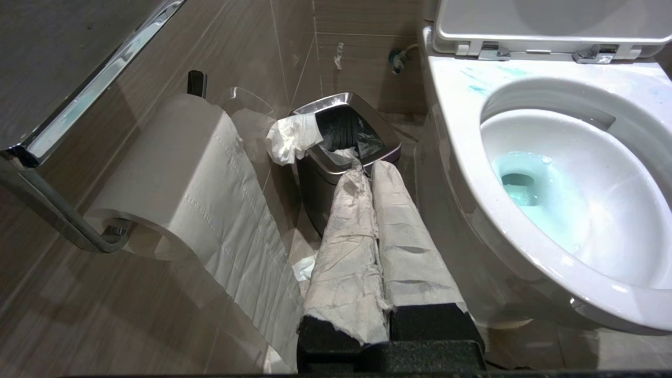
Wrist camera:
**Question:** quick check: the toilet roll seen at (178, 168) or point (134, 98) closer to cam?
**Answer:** the toilet roll seen at (178, 168)

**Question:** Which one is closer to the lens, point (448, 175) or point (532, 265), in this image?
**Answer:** point (532, 265)

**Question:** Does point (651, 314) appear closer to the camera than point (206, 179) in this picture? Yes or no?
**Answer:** no

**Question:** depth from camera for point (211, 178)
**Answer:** approximately 0.237m

